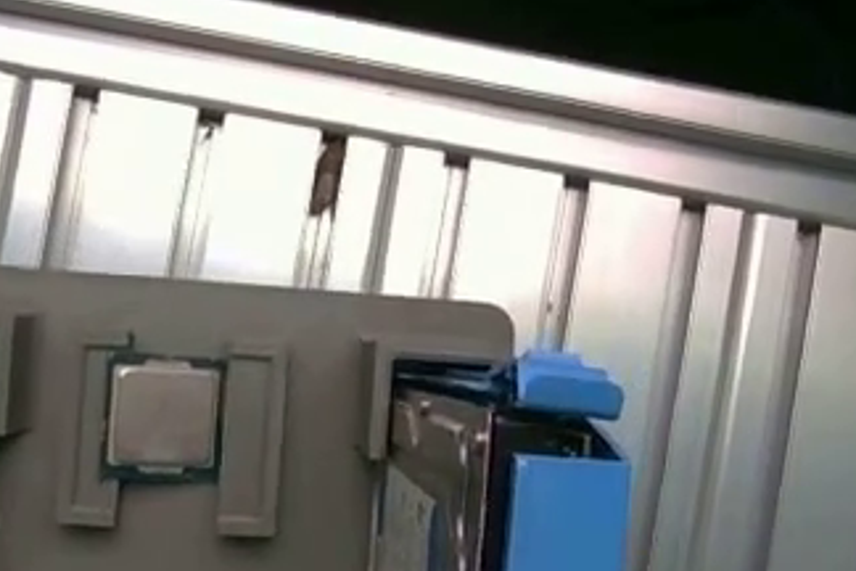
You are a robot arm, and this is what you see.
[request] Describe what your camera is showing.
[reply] A square chip sits between two raised holders on a grey plate, next to a metal device with blue parts, with a shiny grooved metal surface behind them.
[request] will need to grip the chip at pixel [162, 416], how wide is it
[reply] 1.3 inches
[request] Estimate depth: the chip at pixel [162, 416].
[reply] 12.3 inches
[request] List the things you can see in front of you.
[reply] I can see a grey plate with raised holders, a square processor chip, a metal device with bright blue parts, and a grooved silver surface.
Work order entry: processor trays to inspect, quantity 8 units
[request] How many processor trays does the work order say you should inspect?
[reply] The work order says to inspect 8 units.
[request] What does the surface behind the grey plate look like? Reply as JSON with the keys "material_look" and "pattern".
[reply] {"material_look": "shiny, silver metal", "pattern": "parallel grooves"}
